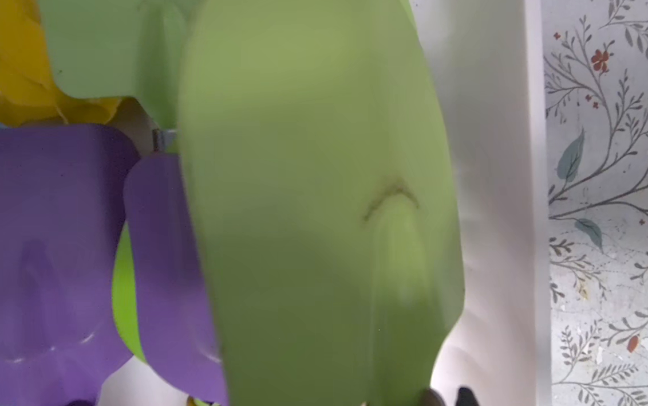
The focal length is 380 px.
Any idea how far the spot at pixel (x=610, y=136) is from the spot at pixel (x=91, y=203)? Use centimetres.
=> 26.1 centimetres
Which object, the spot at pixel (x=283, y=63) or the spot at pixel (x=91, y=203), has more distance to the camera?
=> The spot at pixel (x=91, y=203)
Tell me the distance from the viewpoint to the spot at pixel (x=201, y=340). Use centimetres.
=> 15.0 centimetres
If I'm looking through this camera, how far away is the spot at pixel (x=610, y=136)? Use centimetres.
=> 20.4 centimetres
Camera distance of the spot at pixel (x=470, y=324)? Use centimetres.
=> 18.3 centimetres
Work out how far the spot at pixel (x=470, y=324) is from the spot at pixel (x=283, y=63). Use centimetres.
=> 16.3 centimetres
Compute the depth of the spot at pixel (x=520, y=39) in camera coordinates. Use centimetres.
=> 13.0 centimetres
